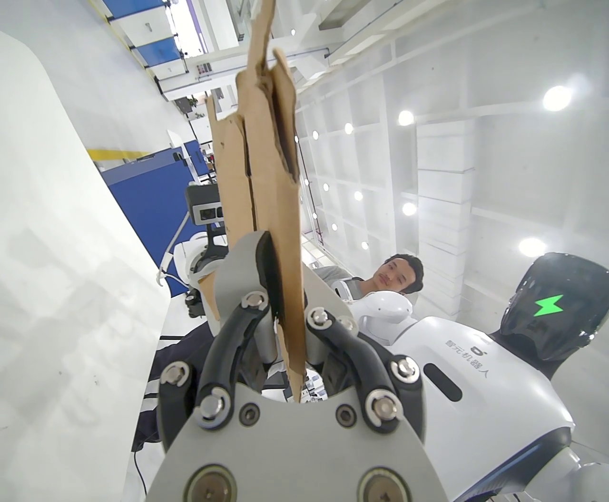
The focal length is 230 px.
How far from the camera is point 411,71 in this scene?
504.0cm

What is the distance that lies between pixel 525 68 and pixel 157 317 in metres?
5.93

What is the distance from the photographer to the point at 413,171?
6351 mm

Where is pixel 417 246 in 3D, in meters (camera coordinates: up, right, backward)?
(0.289, 3.793, -7.082)

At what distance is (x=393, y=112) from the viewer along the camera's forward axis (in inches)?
217.86

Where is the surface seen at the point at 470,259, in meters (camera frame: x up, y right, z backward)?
(-0.094, 4.583, -5.837)

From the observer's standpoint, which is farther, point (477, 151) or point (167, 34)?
point (477, 151)

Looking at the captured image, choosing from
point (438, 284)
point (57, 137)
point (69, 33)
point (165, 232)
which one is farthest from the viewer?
point (438, 284)

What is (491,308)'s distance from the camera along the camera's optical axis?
5.60 metres

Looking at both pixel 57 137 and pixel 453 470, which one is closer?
pixel 453 470

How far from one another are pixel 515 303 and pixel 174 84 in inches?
306.17

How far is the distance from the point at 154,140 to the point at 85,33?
1599mm

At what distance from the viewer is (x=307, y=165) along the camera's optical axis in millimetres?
7858

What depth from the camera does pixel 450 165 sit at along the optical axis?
5.32 m

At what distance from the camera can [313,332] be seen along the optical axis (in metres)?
0.08

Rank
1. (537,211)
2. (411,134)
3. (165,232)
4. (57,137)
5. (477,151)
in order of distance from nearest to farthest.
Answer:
(57,137) < (165,232) < (537,211) < (477,151) < (411,134)

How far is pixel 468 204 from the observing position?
5.51 meters

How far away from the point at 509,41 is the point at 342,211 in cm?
517.2

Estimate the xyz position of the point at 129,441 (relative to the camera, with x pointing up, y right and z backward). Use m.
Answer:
(-0.251, -0.226, -0.285)

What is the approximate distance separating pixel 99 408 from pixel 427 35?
6.84 meters

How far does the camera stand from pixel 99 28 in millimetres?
2672

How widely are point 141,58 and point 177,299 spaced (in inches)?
220.14

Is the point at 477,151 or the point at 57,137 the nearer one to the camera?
the point at 57,137
